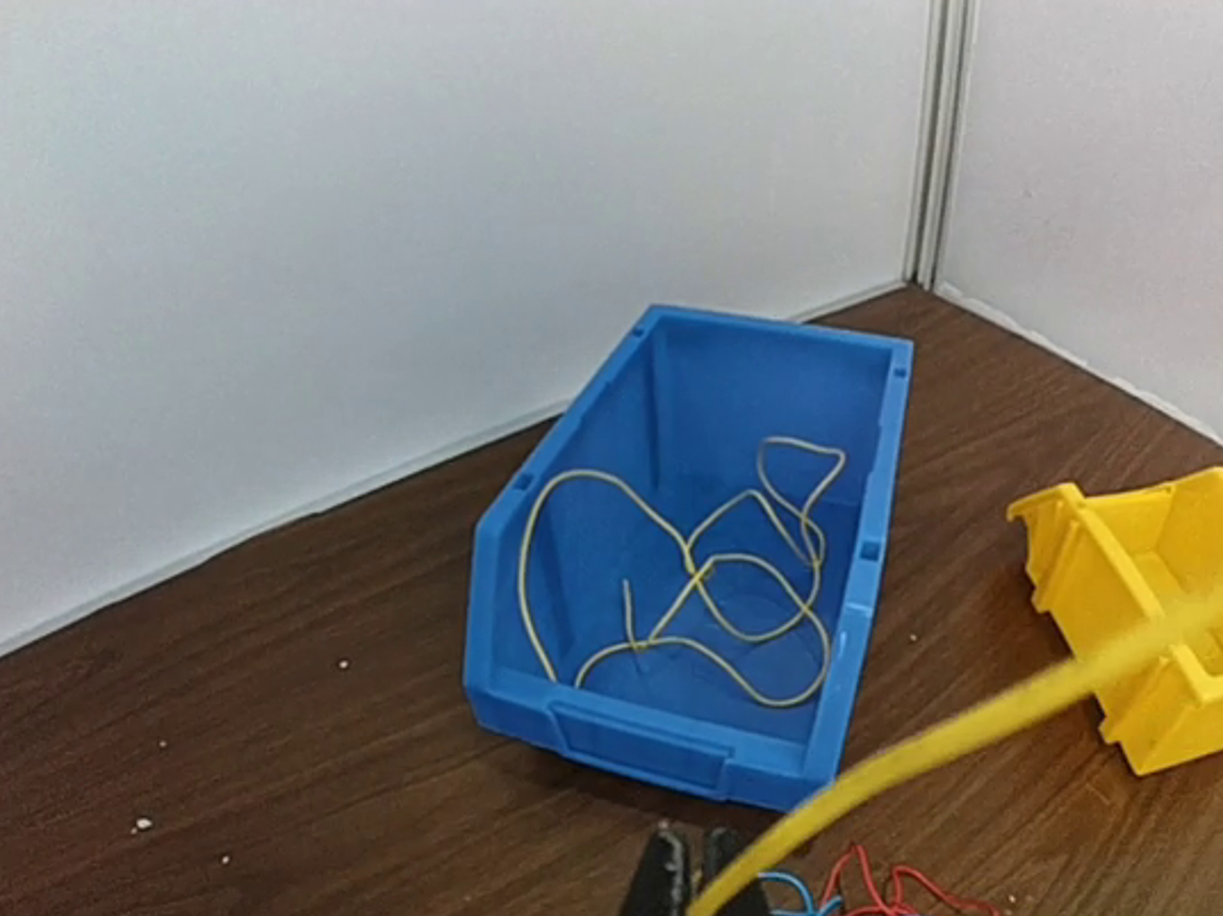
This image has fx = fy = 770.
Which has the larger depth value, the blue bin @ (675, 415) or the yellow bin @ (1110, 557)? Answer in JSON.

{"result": "blue bin"}

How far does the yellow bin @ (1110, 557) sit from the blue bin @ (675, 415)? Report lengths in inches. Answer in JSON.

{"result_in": 10}

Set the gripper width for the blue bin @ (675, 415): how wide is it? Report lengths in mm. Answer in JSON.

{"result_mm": 150}

